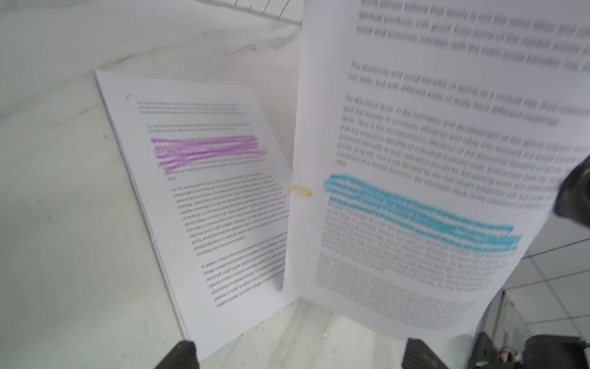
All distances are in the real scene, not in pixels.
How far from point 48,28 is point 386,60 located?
13.91 inches

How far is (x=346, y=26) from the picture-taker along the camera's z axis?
0.155 meters

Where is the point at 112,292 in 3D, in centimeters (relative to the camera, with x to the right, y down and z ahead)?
(-14.8, 8.2, 22.8)

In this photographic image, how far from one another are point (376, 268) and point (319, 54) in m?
0.153

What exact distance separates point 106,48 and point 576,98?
1.371 feet

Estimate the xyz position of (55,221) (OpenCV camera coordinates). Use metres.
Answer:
(-0.193, 0.028, 0.228)

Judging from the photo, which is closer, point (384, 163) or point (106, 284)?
point (384, 163)

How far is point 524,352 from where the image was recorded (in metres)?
0.412

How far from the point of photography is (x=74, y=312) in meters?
0.209

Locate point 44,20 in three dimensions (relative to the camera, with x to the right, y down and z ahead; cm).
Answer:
(-26.4, -16.2, 30.3)

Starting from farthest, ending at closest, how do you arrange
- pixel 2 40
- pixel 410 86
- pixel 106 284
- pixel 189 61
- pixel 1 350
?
pixel 189 61, pixel 2 40, pixel 106 284, pixel 1 350, pixel 410 86

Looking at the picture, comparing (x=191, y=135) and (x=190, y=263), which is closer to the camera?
(x=190, y=263)

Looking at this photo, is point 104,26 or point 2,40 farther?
point 104,26

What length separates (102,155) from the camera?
0.274 m

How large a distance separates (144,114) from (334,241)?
9.92 inches

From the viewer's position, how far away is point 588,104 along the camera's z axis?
0.137 m

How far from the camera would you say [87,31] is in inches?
12.94

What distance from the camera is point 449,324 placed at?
0.227 meters

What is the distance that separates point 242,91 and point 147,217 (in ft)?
0.813

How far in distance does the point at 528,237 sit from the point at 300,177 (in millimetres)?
153

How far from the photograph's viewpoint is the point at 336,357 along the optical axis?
323mm

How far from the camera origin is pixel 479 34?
0.454 ft

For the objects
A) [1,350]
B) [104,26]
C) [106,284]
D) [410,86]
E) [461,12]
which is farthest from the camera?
[104,26]
